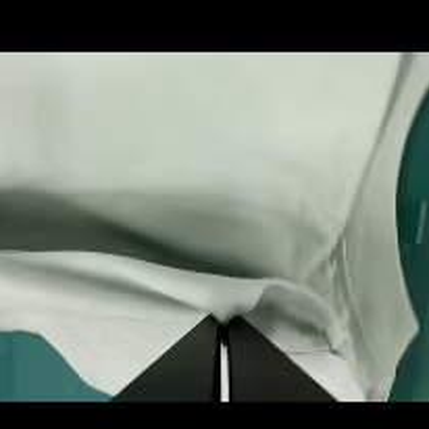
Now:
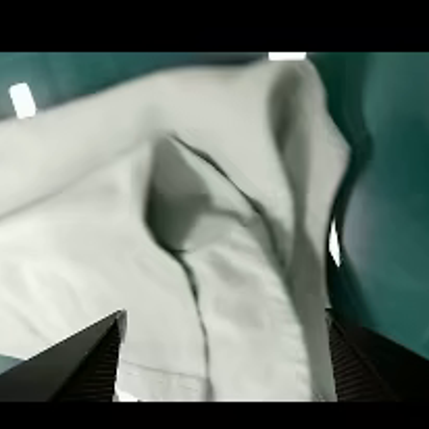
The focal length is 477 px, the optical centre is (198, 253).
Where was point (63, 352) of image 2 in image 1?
on the gripper
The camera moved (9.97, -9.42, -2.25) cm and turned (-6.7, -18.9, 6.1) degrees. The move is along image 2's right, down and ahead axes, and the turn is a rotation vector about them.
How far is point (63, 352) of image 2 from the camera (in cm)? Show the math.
Match in image 1: it moves with the camera, so can't triangulate
Depth ≈ 13.2 cm
